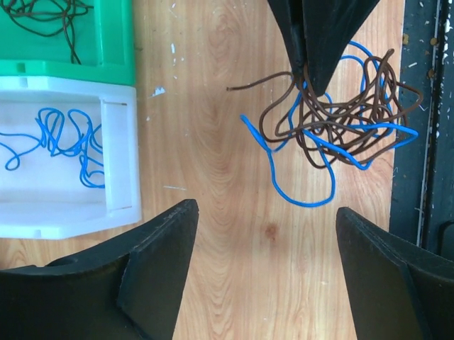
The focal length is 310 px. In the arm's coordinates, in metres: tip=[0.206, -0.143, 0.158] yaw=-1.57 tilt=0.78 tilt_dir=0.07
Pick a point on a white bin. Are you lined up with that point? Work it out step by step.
White bin: at (31, 202)
Spot straight below the gripper: (278, 177)
Offset right in the image ≈ -0.250 m
Offset up in the image ≈ -0.031 m
Image right, in the arm's axes = (cos(yaw), sin(yaw)) = (cos(-1.57), sin(-1.57)) = (0.001, -1.000)
Image up, in the arm's axes = (-sin(yaw), cos(yaw)) = (1.000, 0.001)
Move = offset right * image right + offset up * image up = -0.250 * (0.001, -1.000) + (-0.031) * (1.000, 0.001) = (-0.031, 0.250) m
New position = tip + move = (0.206, -0.143) + (-0.031, 0.250) = (0.175, 0.107) m
Length of the move = sqrt((-0.031)^2 + 0.250^2) = 0.252 m
Lined up (within 0.02 m)? 0.252 >= 0.02, so no
